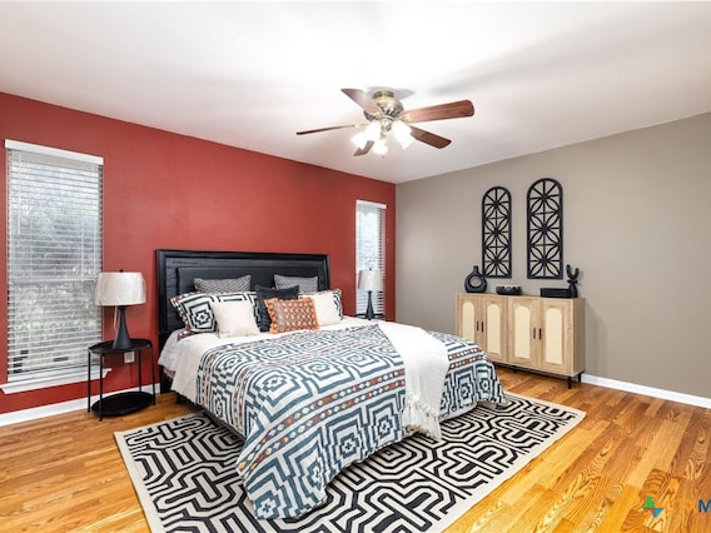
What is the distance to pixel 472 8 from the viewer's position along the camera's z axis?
1.95 metres

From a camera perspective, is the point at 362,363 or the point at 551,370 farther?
the point at 551,370

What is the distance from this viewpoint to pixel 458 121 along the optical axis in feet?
11.3

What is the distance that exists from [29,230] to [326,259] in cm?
301

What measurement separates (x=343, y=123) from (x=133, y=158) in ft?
6.58

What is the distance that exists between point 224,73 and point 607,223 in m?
3.88

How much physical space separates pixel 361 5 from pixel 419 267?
13.4 ft

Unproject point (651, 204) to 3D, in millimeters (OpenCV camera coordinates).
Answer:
(2854, -598, 3649)

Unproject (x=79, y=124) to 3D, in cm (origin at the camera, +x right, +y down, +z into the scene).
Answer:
(-239, -123, 316)

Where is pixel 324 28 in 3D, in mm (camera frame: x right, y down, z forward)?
(-176, -1352, 2104)

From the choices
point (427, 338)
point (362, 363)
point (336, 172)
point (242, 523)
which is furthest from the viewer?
point (336, 172)

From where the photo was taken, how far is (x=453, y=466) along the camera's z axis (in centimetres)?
230

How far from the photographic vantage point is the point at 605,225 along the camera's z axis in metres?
3.93

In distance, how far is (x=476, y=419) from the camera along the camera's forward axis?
298 cm

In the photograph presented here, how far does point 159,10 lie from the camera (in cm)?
194

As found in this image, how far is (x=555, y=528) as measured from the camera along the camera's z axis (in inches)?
70.6

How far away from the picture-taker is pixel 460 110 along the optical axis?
7.90 ft

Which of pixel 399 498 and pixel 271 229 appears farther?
pixel 271 229

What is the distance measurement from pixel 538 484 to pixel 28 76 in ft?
14.0

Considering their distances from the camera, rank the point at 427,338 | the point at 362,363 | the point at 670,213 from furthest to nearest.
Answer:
the point at 670,213, the point at 427,338, the point at 362,363

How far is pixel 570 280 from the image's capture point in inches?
161

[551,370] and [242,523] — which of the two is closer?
[242,523]

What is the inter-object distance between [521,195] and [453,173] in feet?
3.44
